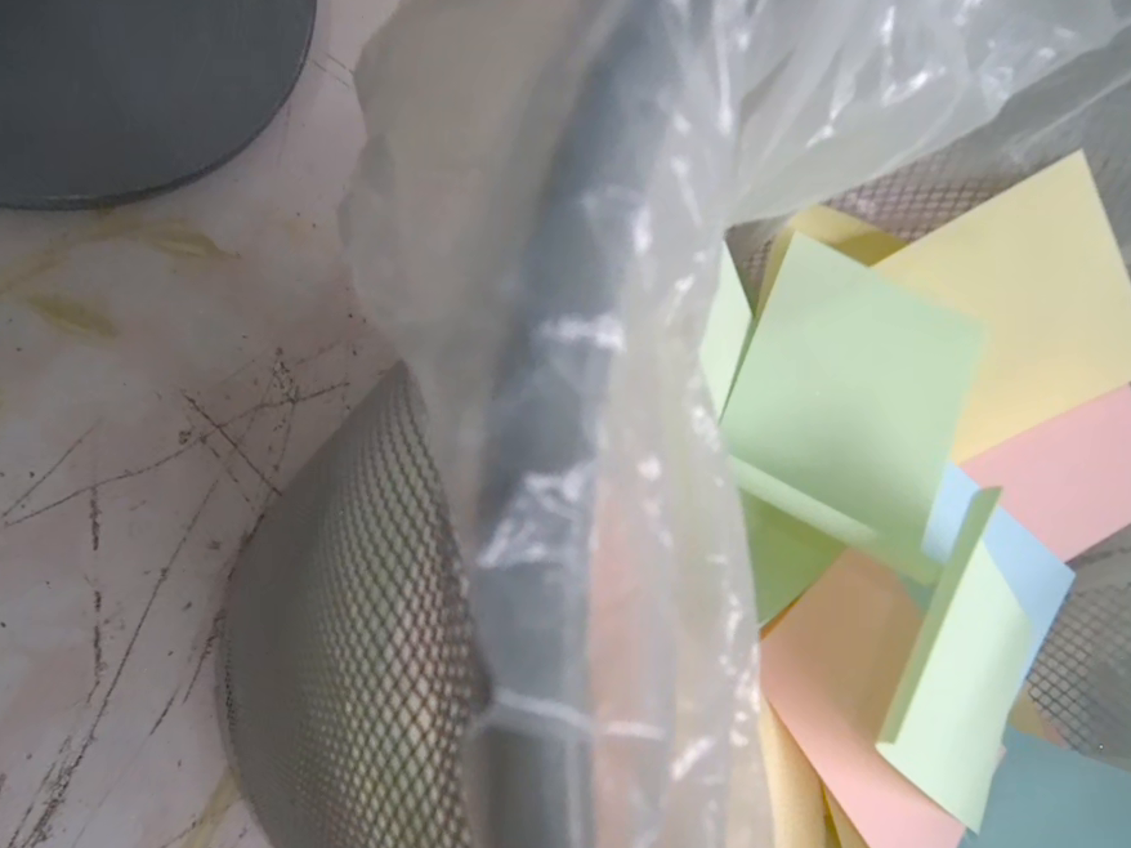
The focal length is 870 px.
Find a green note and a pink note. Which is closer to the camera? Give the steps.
Green note: pixel (962, 682), depth ≈ 17.7 cm
Pink note: pixel (1082, 473), depth ≈ 21.2 cm
Comparison: 17.7 < 21.2
Answer: green note
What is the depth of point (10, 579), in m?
0.257
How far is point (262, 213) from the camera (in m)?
0.308
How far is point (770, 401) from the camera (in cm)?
19.0
